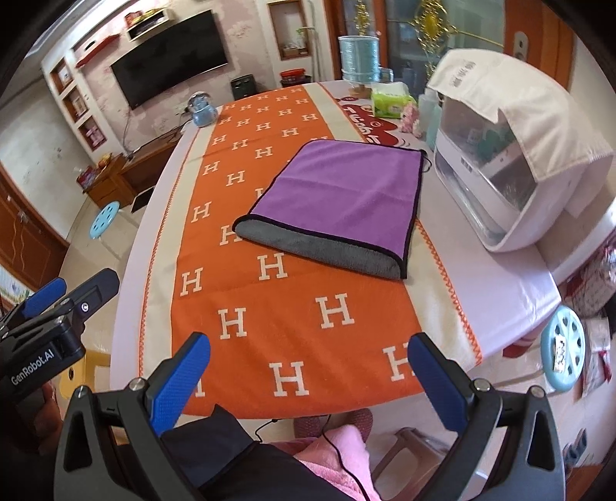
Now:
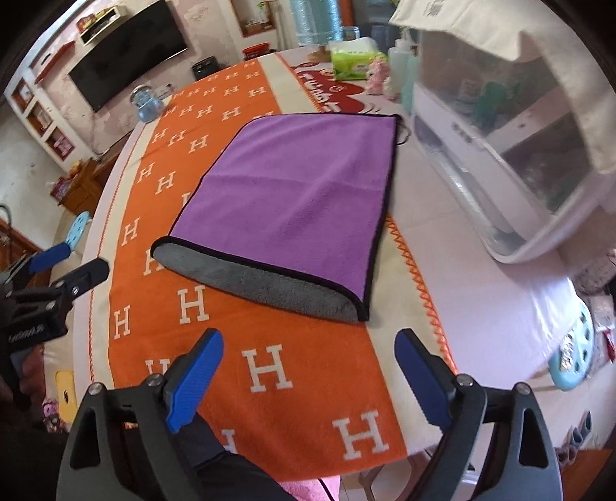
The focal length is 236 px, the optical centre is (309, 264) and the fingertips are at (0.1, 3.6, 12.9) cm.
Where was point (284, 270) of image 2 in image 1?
[353, 241]
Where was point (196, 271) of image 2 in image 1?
[278, 241]
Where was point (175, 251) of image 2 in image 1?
[259, 226]
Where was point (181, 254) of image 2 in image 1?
[264, 229]
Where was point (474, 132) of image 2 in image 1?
[474, 165]
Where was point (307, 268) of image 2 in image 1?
[369, 241]
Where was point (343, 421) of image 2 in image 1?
[391, 349]
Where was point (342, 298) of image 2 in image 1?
[391, 261]
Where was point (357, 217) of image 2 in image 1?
[396, 217]
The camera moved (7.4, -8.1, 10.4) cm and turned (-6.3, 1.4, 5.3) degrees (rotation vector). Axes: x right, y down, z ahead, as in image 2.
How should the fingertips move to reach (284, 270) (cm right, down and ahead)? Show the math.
Match in image 1: (353, 241)
Lens distortion: small
Corrected for the turn = (353, 241) rotated by (6.3, -1.4, -5.3) degrees = (344, 211)
Disparity in x = 344 - 284 = 60 px
Pixels from centre = 344 - 309 = 35 px
Depth = (focal length * move right - pixels from centre * move ahead) / disparity = (236 * 7.4 - 35 * 10.4) / 60 = (1746.4 - 364) / 60 = 1382.4 / 60 = 23.0 cm
Right of the camera = (x - centre x) * depth / focal length = (284 - 309) * 23.0 / 236 = -2.4 cm
Down from the camera = (y - centre y) * depth / focal length = (270 - 264) * 23.0 / 236 = 0.6 cm
From the fingertips = (right, down, depth) - fingertips = (-2.4, 0.6, 23.0) - (0.1, 3.6, 12.9) = (-2.5, -3.0, 10.1) cm
Would the fingertips close on that exact spot? no
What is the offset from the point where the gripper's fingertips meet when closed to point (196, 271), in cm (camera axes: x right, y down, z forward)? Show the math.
Match in image 1: (278, 241)
Lens distortion: too large to triangulate
Depth ≈ 26.3 cm
Right of the camera ≈ -13.7 cm
Down from the camera ≈ 0.7 cm
From the fingertips = (right, down, depth) - fingertips = (-13.7, 0.7, 26.3) - (0.1, 3.6, 12.9) = (-13.8, -2.9, 13.4) cm
Would the fingertips close on that exact spot? no
